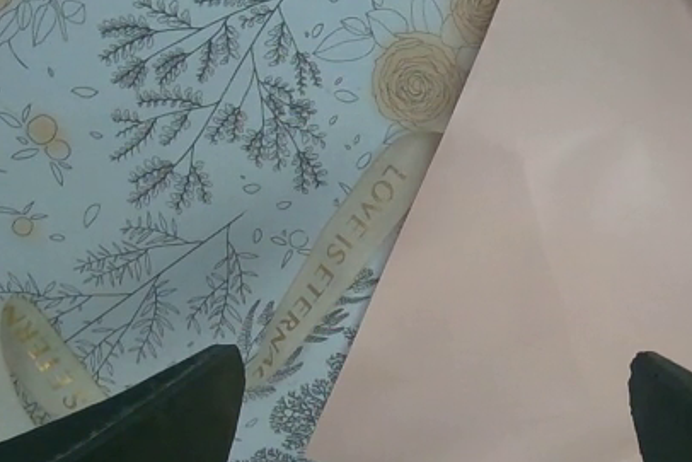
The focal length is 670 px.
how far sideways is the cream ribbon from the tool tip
left by 18.0cm
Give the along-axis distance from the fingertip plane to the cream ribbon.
6.9cm
